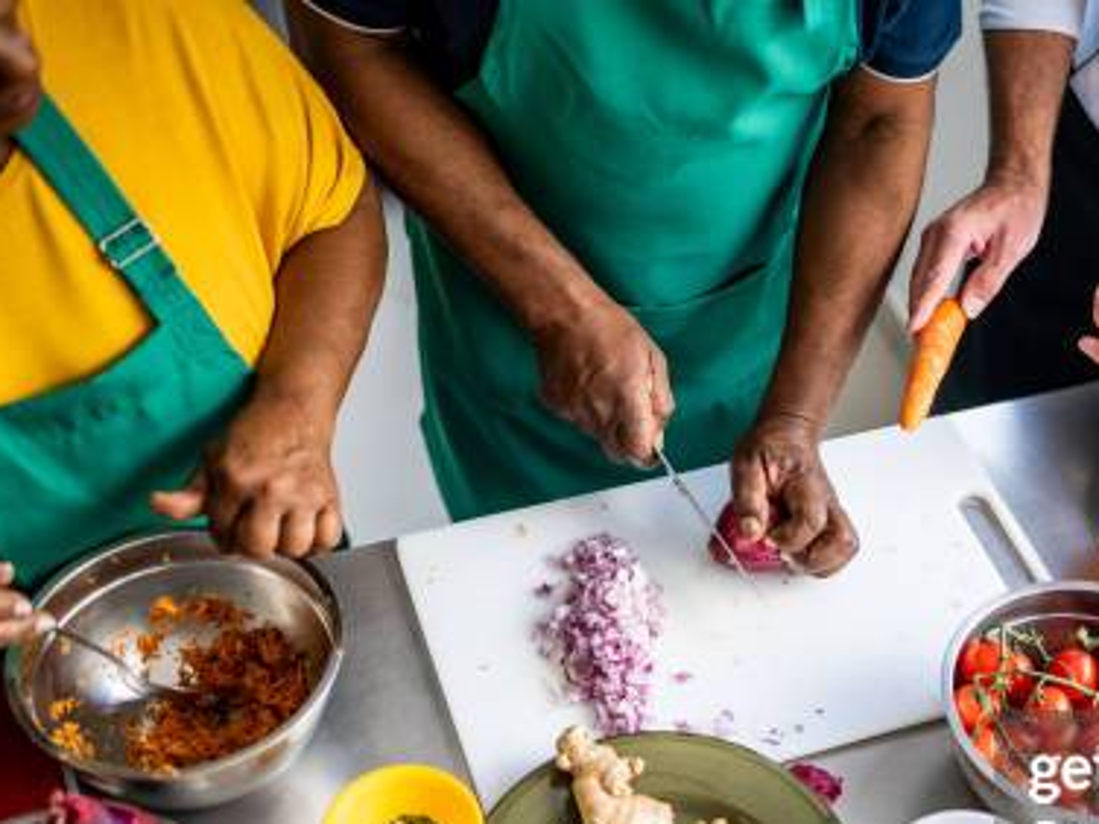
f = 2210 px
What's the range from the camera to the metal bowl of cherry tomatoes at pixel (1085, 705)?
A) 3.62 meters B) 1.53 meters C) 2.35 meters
B
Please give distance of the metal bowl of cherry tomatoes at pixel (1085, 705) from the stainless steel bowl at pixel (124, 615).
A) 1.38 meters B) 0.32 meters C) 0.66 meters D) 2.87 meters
C
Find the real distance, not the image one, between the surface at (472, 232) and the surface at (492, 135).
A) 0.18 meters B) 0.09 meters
B
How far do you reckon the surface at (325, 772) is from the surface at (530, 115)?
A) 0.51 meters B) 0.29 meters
A
